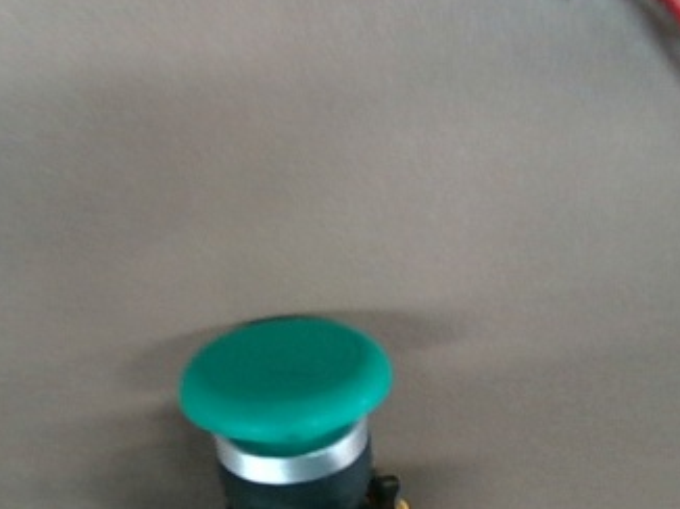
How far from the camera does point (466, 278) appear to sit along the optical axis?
6.49 inches

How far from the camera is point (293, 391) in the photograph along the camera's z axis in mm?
143

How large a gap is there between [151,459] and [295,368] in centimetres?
4.5

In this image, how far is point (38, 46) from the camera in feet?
0.472

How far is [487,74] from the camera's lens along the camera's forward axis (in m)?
0.154

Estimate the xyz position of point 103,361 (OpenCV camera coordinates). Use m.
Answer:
(-0.049, 0.022, 0.162)

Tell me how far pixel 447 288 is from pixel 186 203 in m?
0.055

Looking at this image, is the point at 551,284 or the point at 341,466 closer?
the point at 341,466

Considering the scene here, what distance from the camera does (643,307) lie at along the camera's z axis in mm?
170

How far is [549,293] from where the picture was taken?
0.167m

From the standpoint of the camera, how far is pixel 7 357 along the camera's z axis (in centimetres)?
16.0

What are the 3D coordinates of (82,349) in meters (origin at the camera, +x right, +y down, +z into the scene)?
(-0.053, 0.019, 0.161)

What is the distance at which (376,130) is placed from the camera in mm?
155

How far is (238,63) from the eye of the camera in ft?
0.487

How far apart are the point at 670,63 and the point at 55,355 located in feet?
0.435

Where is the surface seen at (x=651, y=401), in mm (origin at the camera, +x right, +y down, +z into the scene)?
(65, 31, 176)

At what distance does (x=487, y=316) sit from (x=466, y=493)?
0.041 meters

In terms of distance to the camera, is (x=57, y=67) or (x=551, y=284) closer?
(x=57, y=67)

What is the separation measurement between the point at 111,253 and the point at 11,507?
6.2cm

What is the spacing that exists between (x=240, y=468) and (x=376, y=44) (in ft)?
0.266
